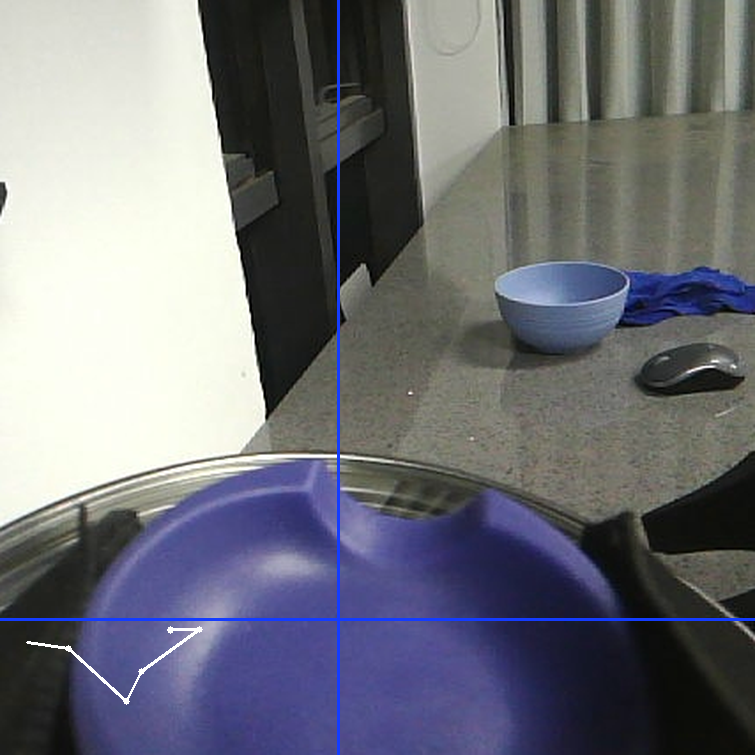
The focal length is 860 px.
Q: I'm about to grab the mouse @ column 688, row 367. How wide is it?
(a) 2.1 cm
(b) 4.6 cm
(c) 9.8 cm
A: (b) 4.6 cm
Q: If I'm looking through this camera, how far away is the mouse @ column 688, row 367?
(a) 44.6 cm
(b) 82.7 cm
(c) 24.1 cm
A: (b) 82.7 cm
